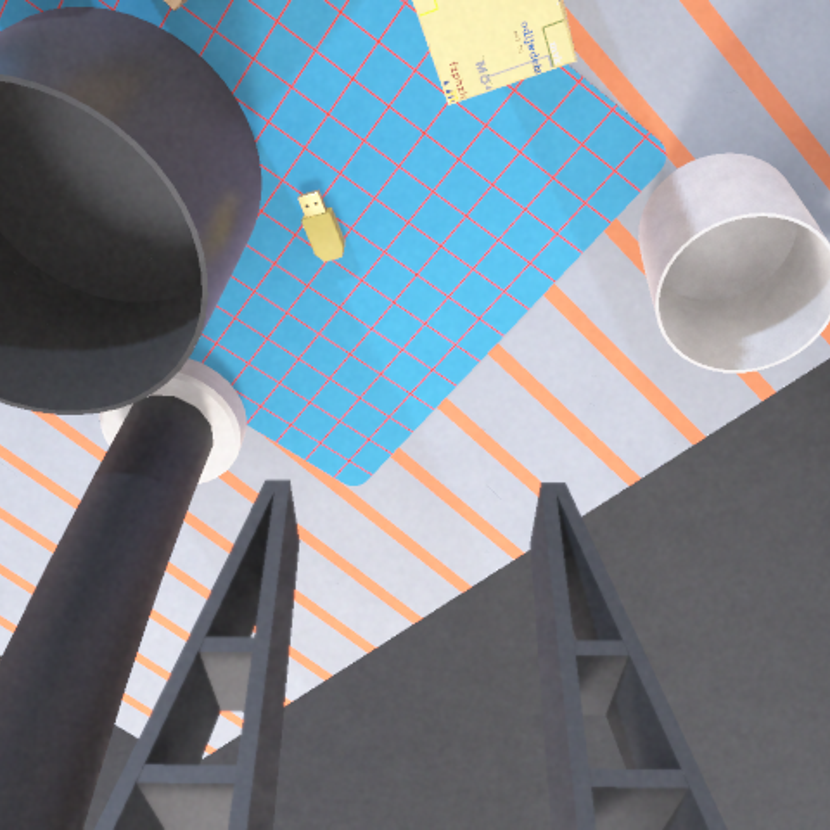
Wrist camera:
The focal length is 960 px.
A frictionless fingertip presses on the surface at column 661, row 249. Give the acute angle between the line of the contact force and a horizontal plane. 0 deg
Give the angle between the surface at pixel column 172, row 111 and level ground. 90 deg
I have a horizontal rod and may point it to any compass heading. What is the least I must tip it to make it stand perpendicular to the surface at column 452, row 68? 90 deg
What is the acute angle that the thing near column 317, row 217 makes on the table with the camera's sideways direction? 72 deg
